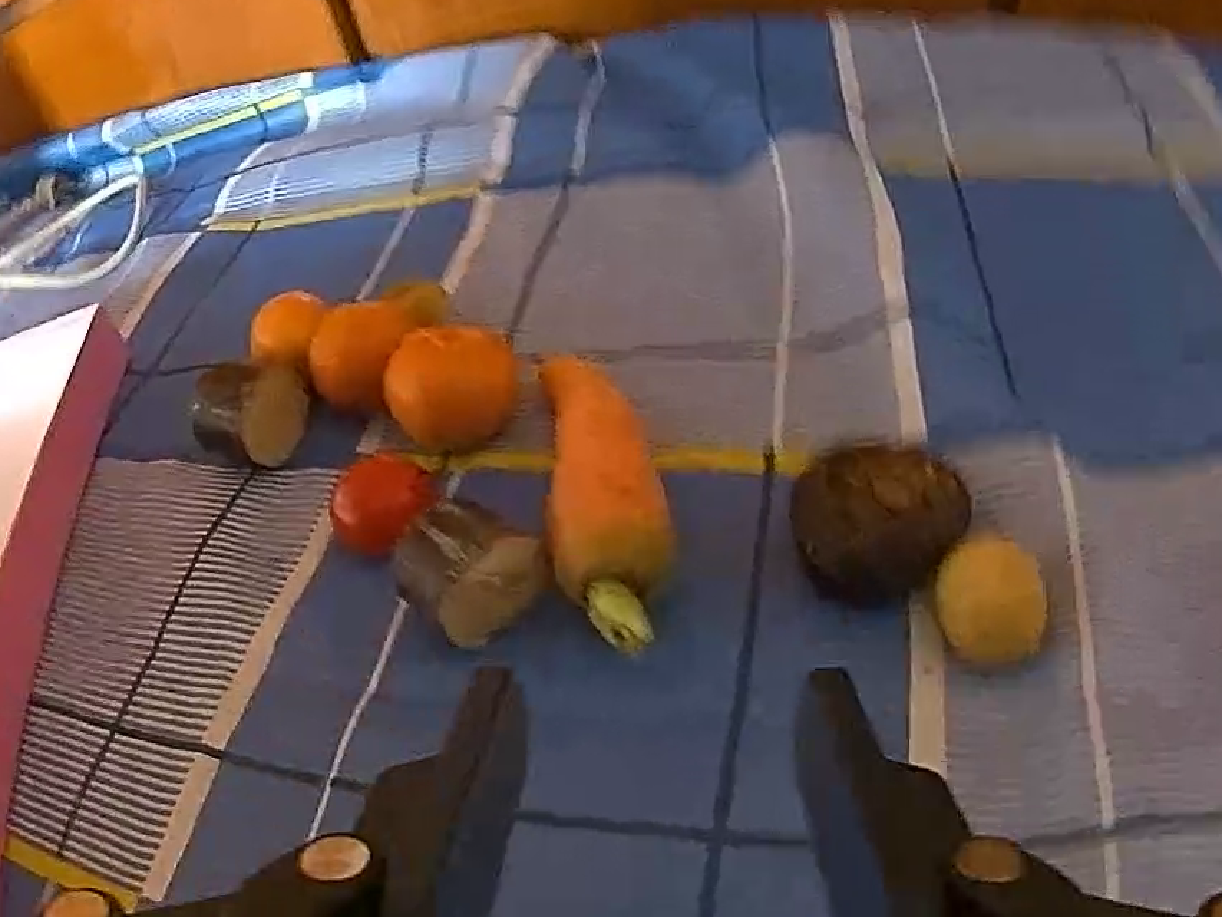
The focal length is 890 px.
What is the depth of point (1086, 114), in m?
0.334
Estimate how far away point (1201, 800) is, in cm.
14.9
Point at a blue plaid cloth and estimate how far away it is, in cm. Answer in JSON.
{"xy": [1119, 253], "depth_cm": 27.8}
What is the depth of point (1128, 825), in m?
0.150
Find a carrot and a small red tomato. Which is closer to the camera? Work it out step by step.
Carrot: pixel (608, 525), depth ≈ 20.3 cm
Small red tomato: pixel (377, 492), depth ≈ 23.6 cm
Comparison: 20.3 < 23.6
Closer to the camera: carrot
